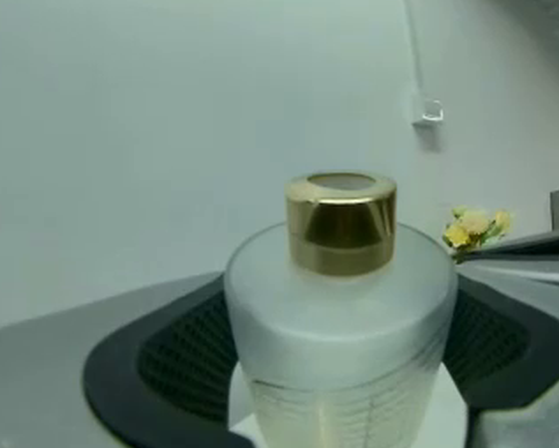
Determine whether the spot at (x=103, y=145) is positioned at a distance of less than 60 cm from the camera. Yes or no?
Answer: Yes
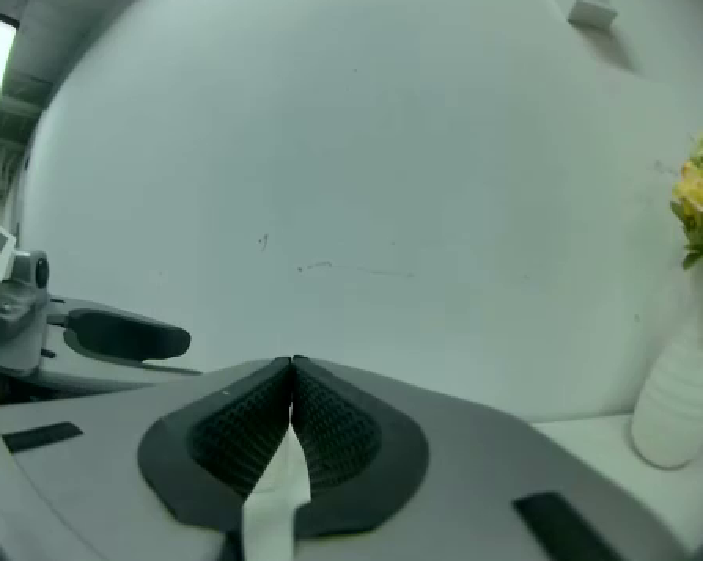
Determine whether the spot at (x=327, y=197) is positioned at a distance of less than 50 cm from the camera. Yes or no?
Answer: Yes
